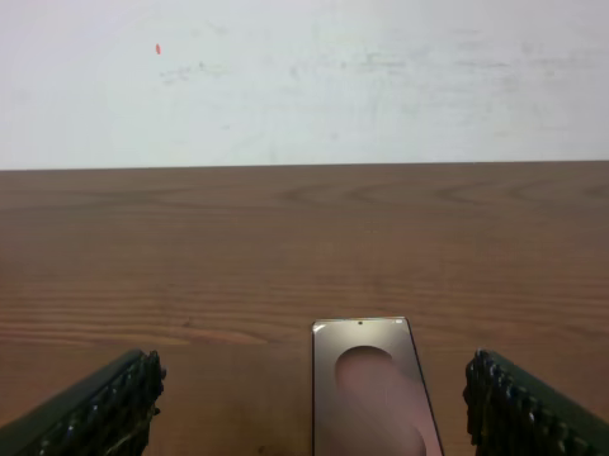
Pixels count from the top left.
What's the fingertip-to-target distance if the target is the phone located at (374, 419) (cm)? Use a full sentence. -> Distance from the claw tips to the phone located at (374, 419) is estimated at 20 centimeters.
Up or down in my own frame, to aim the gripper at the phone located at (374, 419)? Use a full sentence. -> In the end effector's frame, the vertical direction toward the phone located at (374, 419) is down.
